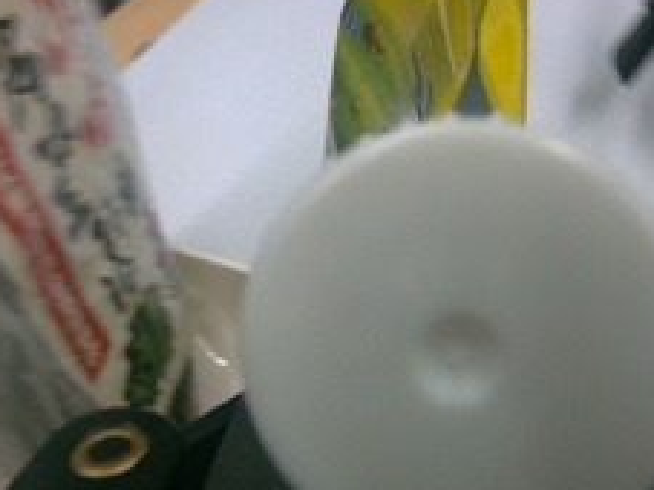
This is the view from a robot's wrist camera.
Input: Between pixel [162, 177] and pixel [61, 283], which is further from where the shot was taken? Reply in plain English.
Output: It would be pixel [162, 177].
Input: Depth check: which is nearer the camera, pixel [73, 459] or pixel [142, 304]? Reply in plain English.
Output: Pixel [73, 459] is closest.
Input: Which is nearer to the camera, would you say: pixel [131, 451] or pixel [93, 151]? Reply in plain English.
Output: Pixel [131, 451], by the look of it.
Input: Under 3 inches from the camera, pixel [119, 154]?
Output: no
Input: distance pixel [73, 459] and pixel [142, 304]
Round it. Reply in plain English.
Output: About 4 inches apart.
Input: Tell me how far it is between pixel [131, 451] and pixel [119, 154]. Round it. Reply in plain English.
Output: Best guess: 5 inches.
